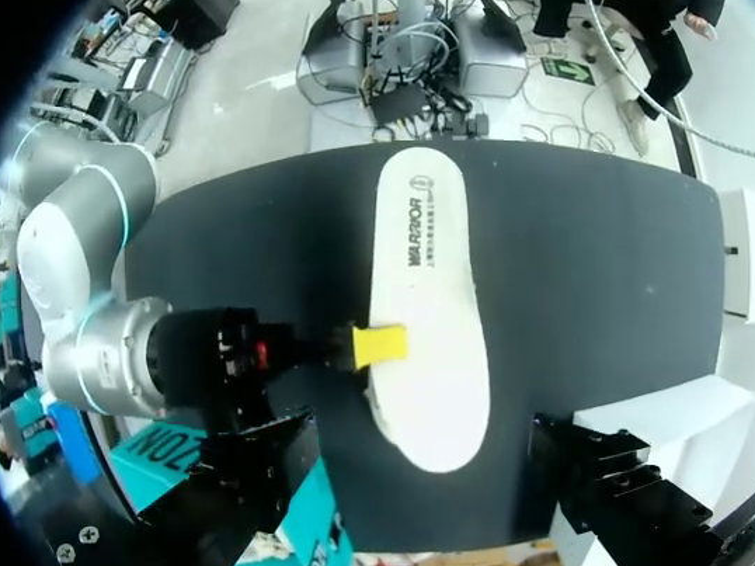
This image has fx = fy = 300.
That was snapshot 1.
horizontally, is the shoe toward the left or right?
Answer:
Right.
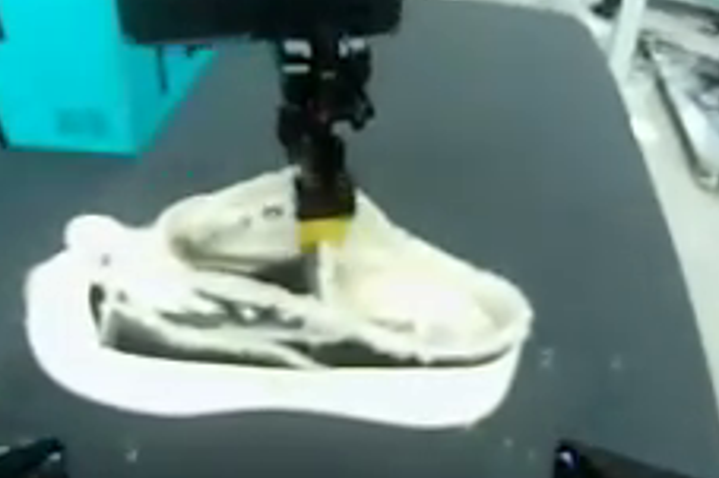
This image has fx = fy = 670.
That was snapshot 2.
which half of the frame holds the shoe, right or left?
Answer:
Left.
